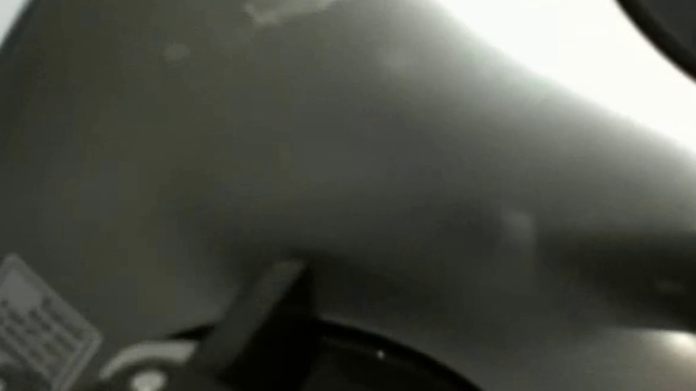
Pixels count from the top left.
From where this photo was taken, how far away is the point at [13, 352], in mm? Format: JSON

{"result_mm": 164}

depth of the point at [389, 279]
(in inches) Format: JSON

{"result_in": 5.8}

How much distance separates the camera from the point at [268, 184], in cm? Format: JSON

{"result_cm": 14.8}

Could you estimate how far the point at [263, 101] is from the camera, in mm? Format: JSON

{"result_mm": 148}

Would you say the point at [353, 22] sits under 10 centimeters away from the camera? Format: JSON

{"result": false}

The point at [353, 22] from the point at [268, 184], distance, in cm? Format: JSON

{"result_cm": 3.1}

